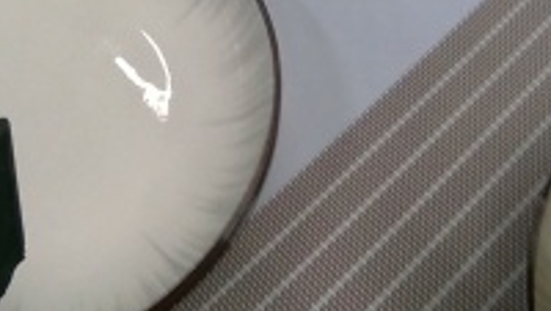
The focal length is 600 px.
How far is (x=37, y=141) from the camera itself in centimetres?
21.8

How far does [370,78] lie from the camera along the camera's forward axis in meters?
0.24

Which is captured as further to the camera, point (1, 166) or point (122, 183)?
point (122, 183)

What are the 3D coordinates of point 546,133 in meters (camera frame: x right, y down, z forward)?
(0.100, -0.009, 0.228)

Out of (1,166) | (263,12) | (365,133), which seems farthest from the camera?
(365,133)

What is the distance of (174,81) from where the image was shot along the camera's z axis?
222mm

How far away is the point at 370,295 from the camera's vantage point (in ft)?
0.68

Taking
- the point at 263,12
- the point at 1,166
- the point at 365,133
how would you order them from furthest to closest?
1. the point at 365,133
2. the point at 263,12
3. the point at 1,166

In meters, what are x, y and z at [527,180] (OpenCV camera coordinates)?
(0.090, 0.008, 0.221)

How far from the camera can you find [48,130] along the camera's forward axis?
0.720 feet

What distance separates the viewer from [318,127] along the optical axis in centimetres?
23.0

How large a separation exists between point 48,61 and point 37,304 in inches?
3.66

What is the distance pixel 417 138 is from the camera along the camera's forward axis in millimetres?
228

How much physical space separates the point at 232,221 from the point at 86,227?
0.06 meters

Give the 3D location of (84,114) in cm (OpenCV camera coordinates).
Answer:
(-7.2, -1.6, 22.1)

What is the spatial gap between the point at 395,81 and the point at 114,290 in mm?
130

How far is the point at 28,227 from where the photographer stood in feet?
0.67

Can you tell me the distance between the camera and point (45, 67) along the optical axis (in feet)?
0.75

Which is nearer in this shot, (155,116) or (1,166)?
(1,166)

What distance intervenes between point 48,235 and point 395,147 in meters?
0.13

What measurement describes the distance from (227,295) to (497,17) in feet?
0.51

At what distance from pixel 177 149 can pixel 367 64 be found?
8.4cm

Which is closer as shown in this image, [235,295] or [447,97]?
[235,295]
